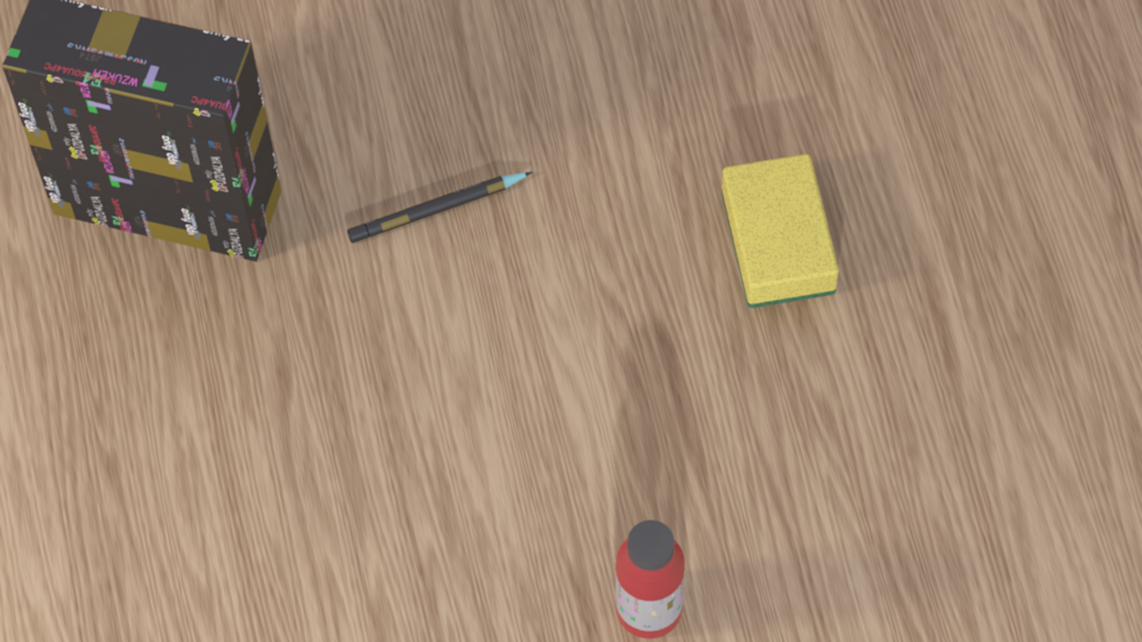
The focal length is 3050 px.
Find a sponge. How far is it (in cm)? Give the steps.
Location: (779, 231)
Edges: (763, 161), (795, 300)
Apparent size = √((795 - 763)² + (300 - 161)²) = 143 px
Physical size ≈ 10.3 cm
Distance from the camera = focal length × physical size / apparent size = 3050 × 10.3 / 143 = 219.7 cm
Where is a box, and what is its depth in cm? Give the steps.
Location: (145, 126)
Edges: (12, 95), (274, 156)
Apparent size = √((274 - 12)² + (156 - 95)²) = 269 px
Physical size ≈ 19.1 cm
Distance from the camera = focal length × physical size / apparent size = 3050 × 19.1 / 269 = 216.6 cm
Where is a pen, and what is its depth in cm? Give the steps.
Location: (433, 207)
Edges: (348, 236), (531, 172)
Apparent size = √((531 - 348)² + (236 - 172)²) = 194 px
Physical size ≈ 14.0 cm
Distance from the camera = focal length × physical size / apparent size = 3050 × 14.0 / 194 = 220.1 cm
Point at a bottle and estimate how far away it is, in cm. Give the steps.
Location: (649, 580)
Edges: (616, 579), (683, 579)
Apparent size = 683 - 616 = 67 px
Physical size ≈ 4.4 cm
Distance from the camera = focal length × physical size / apparent size = 3050 × 4.4 / 67 = 200.3 cm
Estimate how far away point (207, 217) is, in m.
2.12
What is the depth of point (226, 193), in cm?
208.4
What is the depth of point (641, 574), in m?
1.96
